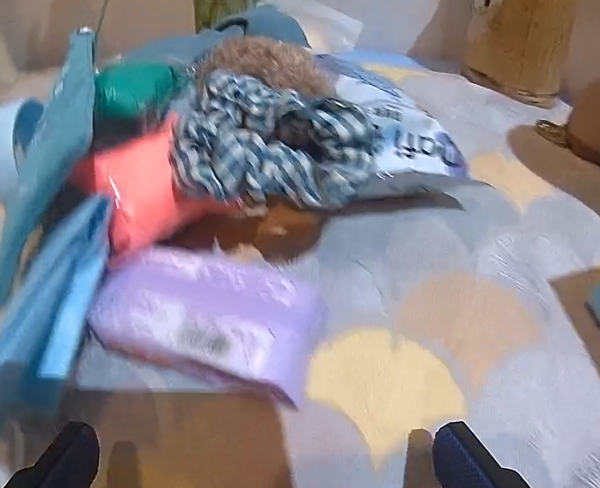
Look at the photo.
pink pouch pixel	column 140, row 181
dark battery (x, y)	not in view
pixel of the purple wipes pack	column 212, row 321
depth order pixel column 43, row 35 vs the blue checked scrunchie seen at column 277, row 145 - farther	pixel column 43, row 35
